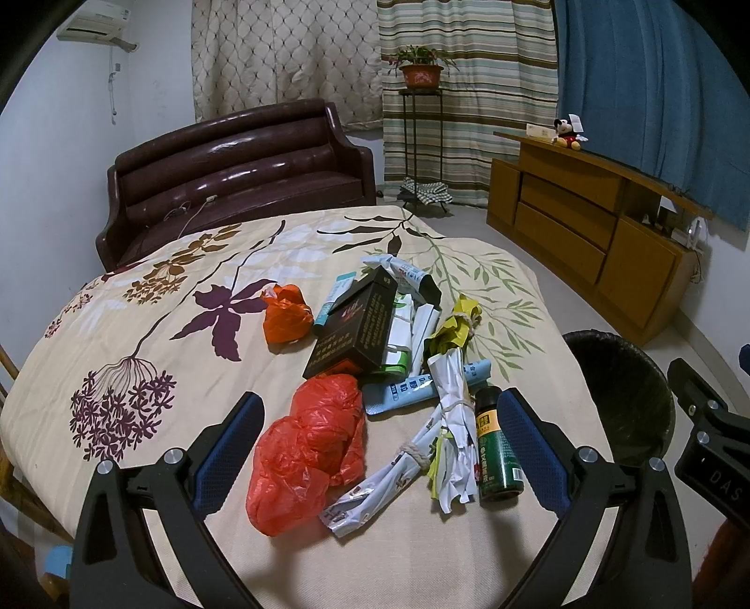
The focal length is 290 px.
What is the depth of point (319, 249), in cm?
36.0
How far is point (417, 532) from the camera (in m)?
0.117
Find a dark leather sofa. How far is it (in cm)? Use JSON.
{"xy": [239, 172], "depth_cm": 170.0}
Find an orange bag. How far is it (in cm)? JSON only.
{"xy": [286, 313], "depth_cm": 21.2}
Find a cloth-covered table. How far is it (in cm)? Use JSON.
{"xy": [141, 299], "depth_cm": 30.3}
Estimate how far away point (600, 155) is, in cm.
115.1
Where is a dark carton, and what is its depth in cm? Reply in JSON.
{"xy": [356, 328], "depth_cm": 17.4}
